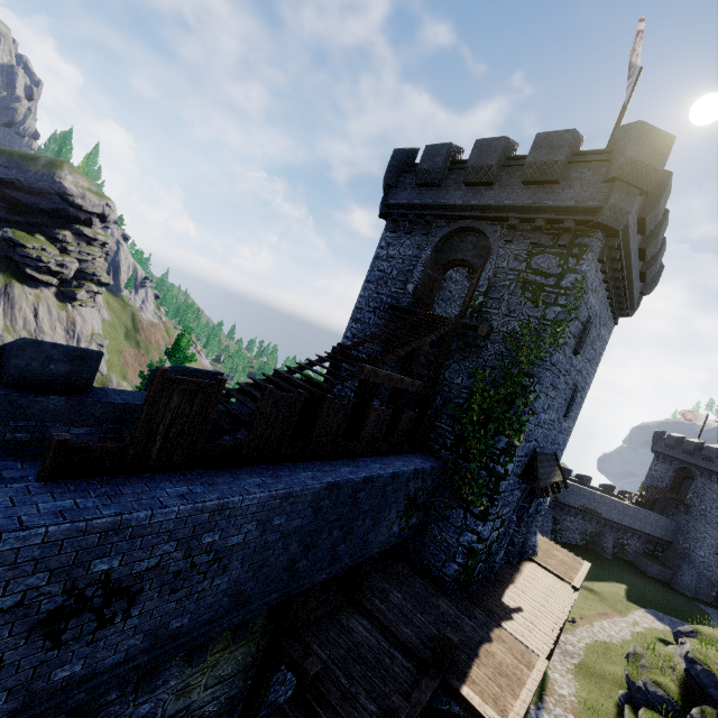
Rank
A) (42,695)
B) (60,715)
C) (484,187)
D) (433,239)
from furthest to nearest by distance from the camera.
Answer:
1. (433,239)
2. (484,187)
3. (60,715)
4. (42,695)

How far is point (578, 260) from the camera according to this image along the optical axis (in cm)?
1263

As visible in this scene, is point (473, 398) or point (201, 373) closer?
point (201, 373)

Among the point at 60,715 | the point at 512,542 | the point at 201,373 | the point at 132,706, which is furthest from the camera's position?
the point at 512,542

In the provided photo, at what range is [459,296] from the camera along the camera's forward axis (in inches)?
895

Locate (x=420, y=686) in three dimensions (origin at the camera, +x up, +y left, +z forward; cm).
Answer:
(-776, -145, 852)

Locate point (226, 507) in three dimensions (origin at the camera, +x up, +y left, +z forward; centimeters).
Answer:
(-241, 215, 582)

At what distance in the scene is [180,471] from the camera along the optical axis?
6.05 meters

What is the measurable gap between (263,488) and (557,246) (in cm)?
1294

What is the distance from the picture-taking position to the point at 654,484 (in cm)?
4919

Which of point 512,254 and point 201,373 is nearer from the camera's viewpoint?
point 201,373

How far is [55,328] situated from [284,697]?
84.6 metres

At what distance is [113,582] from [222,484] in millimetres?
1879

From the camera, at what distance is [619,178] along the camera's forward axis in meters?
11.8

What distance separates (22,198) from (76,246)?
1085 centimetres

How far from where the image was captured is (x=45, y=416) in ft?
22.7

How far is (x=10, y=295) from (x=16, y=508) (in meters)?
82.6

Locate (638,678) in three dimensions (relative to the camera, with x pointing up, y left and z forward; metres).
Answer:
(-15.24, -13.36, 17.14)

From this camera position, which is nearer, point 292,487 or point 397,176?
point 292,487

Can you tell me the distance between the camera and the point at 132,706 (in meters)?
6.28

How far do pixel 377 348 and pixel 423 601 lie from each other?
33.4 feet

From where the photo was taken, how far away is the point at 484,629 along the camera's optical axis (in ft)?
37.7

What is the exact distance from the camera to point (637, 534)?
44500 millimetres
